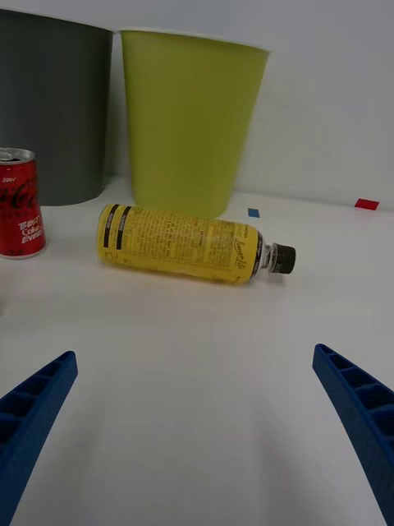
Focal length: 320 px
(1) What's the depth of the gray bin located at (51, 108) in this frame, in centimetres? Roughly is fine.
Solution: 40
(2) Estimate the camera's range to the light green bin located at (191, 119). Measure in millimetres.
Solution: 403
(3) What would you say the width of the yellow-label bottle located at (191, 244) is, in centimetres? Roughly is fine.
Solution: 6
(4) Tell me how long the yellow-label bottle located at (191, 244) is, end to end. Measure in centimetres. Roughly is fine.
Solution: 21
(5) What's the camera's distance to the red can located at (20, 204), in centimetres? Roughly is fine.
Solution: 32
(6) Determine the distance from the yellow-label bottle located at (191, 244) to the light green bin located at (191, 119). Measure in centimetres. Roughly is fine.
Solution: 18
